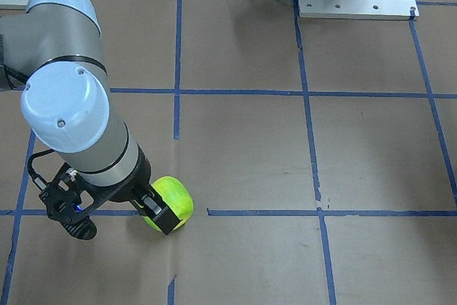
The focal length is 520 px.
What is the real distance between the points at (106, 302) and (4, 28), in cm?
43.2
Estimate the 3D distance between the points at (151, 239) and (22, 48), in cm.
39.7
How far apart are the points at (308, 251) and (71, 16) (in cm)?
51.1
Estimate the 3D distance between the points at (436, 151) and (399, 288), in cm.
26.6
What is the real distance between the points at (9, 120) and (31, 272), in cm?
28.0
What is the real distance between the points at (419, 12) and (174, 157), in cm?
60.8
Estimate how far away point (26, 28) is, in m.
0.542
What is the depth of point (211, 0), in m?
1.090
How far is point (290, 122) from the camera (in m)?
0.949
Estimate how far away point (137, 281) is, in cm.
79.7
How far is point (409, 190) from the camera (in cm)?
89.7
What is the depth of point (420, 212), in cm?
87.3
